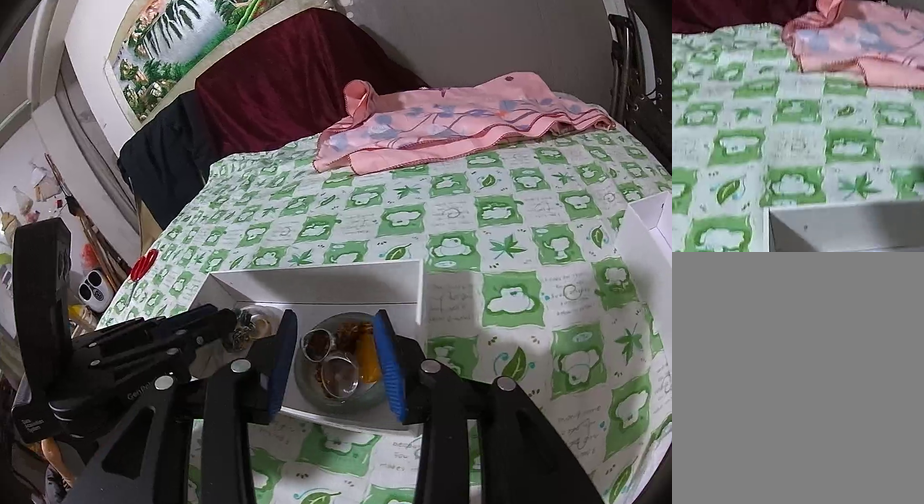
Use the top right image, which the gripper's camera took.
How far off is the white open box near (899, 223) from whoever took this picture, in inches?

5.6

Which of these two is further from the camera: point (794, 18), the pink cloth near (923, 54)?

point (794, 18)

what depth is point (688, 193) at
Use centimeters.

20.1

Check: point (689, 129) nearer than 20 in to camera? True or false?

true

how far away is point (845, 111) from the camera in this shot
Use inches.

11.0

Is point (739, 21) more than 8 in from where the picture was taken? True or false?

true

